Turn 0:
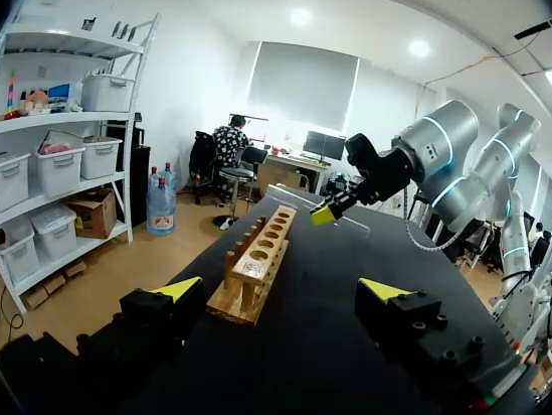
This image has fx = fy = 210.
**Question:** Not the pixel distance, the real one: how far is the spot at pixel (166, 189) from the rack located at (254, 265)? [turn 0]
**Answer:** 5.3 feet

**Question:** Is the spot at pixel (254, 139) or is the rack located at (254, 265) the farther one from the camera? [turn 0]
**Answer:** the spot at pixel (254, 139)

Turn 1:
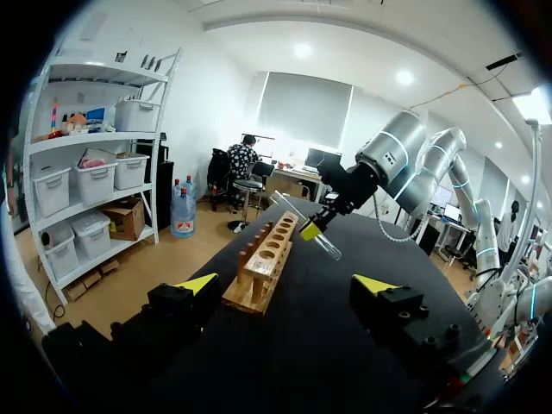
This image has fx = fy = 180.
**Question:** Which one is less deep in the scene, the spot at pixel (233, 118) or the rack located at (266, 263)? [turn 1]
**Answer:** the rack located at (266, 263)

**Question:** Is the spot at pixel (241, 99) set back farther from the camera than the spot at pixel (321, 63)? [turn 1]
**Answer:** yep

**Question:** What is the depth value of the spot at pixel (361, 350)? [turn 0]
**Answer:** 0.7 feet

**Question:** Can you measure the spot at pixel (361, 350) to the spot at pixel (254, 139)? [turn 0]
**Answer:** 10.1 feet

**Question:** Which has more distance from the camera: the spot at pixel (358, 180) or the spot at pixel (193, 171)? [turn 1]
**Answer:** the spot at pixel (193, 171)

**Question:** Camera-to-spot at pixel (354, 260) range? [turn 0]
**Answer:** 1.5 feet

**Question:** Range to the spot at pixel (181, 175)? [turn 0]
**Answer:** 8.5 feet

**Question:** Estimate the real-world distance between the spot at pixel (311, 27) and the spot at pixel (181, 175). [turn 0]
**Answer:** 8.2 feet

